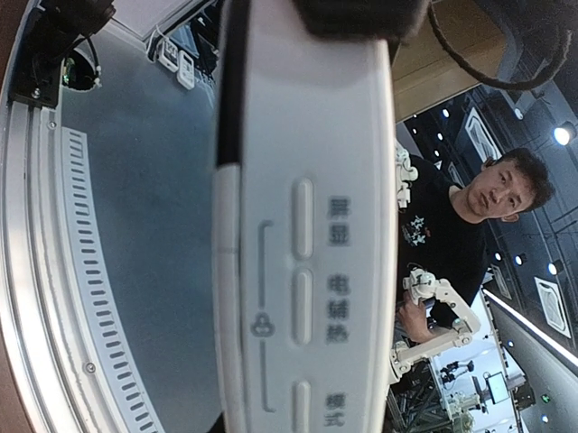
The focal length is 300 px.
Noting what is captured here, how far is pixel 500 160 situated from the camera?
30.29 inches

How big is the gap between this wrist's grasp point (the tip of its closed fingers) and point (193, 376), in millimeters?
291

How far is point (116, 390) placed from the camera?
0.741 ft

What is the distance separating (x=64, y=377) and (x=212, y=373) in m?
0.198

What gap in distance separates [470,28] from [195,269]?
3.034 meters

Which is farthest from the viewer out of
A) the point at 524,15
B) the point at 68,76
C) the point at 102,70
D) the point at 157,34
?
the point at 524,15

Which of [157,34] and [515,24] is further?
[515,24]

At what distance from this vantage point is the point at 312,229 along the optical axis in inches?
2.10

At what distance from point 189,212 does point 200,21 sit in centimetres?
82.9

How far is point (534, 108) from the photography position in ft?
8.674

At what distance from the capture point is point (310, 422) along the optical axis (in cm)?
5.3

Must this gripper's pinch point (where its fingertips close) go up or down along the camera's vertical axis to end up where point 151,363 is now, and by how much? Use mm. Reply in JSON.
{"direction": "down", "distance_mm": 95}

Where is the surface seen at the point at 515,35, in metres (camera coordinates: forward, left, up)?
(1.966, -2.051, 1.787)

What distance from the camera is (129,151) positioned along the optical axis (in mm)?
387

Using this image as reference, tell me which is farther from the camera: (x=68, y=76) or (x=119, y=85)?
(x=119, y=85)

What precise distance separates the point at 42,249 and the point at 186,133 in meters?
0.390

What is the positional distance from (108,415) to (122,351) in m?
0.069

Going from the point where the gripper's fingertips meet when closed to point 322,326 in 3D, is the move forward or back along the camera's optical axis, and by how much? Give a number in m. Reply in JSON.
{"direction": "back", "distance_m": 0.040}

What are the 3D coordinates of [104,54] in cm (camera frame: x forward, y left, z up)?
(39.5, 33.2, 29.4)

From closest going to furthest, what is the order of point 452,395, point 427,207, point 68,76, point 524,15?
point 68,76 → point 427,207 → point 524,15 → point 452,395

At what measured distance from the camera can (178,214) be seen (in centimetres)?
43.7

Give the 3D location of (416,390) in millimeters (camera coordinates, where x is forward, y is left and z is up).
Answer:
(2895, -1341, -1847)

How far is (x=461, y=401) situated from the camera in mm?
2474

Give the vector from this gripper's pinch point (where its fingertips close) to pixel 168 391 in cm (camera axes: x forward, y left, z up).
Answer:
(18.6, 14.1, -12.8)

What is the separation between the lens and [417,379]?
2988 millimetres

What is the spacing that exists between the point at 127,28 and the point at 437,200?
0.944 m

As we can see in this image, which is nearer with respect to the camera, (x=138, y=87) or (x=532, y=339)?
(x=138, y=87)
